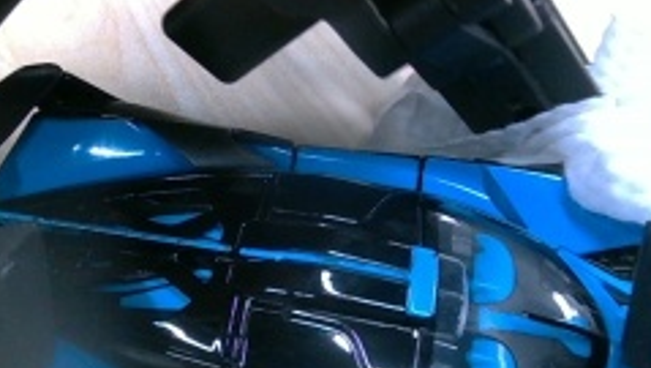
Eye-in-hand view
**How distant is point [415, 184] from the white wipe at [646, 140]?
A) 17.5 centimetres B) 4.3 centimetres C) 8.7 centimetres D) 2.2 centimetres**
B

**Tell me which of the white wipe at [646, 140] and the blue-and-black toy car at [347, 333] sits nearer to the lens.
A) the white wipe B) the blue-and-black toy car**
B

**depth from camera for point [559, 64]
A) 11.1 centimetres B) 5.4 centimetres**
A

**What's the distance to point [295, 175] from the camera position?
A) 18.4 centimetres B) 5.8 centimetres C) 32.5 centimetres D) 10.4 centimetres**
D

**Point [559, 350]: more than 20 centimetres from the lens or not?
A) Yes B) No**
B

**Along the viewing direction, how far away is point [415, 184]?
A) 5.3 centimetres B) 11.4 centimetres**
B

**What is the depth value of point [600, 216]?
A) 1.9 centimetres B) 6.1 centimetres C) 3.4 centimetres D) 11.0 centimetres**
D

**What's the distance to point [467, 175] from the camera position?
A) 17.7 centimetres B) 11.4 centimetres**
B

